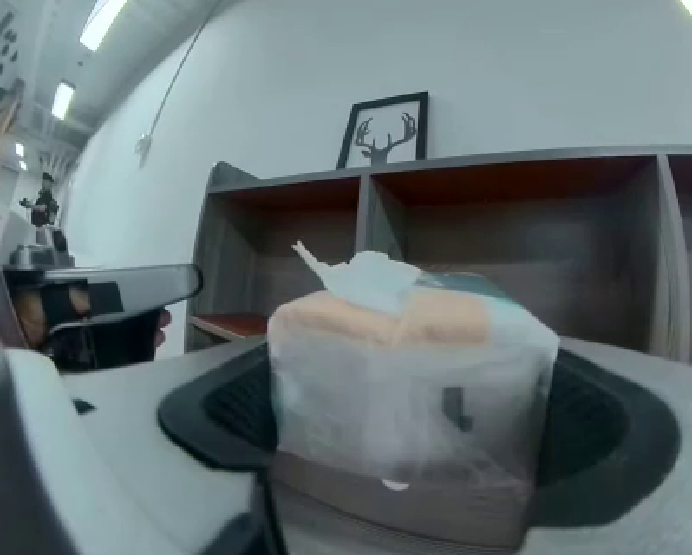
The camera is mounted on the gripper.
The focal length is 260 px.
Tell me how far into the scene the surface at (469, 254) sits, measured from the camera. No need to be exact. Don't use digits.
Three hundred thirty-four millimetres

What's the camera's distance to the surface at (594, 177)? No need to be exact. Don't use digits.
One hundred eighty-seven millimetres

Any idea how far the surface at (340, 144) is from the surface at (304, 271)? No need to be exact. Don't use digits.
Two hundred forty-two millimetres

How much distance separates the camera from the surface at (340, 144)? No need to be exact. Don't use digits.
Four hundred fifty millimetres

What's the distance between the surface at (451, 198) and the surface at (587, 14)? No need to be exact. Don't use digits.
Four hundred ninety-three millimetres

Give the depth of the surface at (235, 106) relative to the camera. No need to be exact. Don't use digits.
Six hundred sixty-six millimetres

